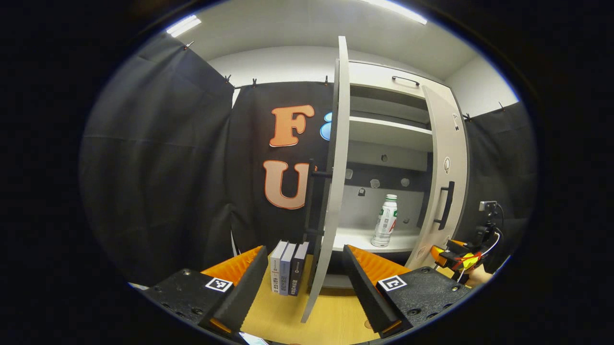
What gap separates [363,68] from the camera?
42.2cm

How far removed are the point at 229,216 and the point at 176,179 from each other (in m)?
0.42

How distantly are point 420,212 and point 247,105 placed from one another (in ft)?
4.36

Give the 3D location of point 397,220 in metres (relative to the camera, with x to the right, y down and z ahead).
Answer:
(0.456, 0.263, 0.641)

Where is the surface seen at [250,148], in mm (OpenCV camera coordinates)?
(-360, -187, 921)

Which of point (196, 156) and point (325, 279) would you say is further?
point (196, 156)

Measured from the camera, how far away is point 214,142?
2.505 feet

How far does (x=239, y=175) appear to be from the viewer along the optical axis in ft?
2.85

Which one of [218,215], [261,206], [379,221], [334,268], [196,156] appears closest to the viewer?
[379,221]

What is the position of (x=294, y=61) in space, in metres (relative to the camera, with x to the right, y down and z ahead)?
(-0.102, -1.073, 0.944)

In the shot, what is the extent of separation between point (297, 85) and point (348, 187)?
867 mm

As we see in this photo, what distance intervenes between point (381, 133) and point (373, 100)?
0.17 m

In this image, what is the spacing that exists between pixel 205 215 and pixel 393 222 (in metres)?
0.86

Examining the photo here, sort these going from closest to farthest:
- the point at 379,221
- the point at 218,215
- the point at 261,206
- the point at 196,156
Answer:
1. the point at 379,221
2. the point at 196,156
3. the point at 218,215
4. the point at 261,206

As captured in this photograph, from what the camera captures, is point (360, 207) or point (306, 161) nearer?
point (360, 207)

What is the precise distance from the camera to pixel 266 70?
0.98 m

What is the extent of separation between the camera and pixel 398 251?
0.39m

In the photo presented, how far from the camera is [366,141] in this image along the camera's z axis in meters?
0.66

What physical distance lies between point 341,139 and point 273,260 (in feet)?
1.57

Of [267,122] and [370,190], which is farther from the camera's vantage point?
[267,122]

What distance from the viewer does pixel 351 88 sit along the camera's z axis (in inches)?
18.41

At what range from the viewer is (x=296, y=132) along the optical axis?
0.87 m

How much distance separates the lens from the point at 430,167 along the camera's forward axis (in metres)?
0.57
